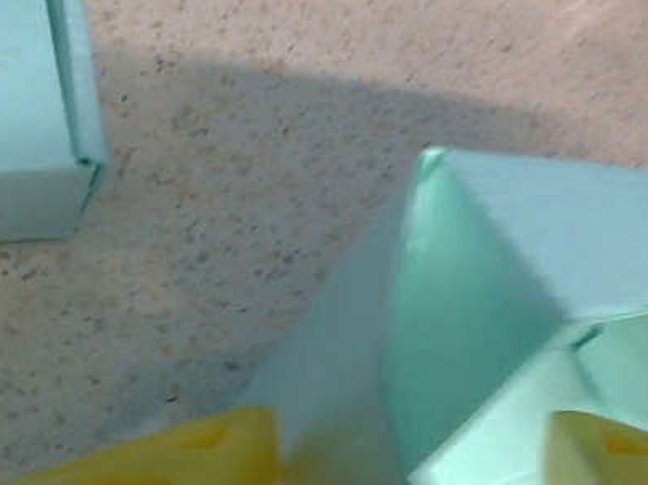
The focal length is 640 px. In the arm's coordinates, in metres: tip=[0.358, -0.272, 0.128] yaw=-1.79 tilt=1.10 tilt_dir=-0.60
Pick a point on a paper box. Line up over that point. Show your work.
Paper box: pixel (536, 289)
Where the gripper would land: (412, 442)
Error right in the picture ≈ 0.007 m
Error up in the picture ≈ 0.019 m
Picture right, in the arm's axes = (cos(yaw), sin(yaw)) = (cos(-1.79), sin(-1.79)) = (-0.217, -0.976)
Picture up, in the arm's axes = (-sin(yaw), cos(yaw)) = (0.976, -0.217)
Move = error right × picture right + error up × picture up = 0.007 × (-0.217, -0.976) + 0.019 × (0.976, -0.217) = (0.017, -0.011) m
New position = tip + move = (0.358, -0.272) + (0.017, -0.011) = (0.375, -0.283) m
Distance to move = √(0.017² + (-0.011)²) = 0.02025 m
Lined up before the move (within 0.02 m)? 0.02025 ≥ 0.02, so no
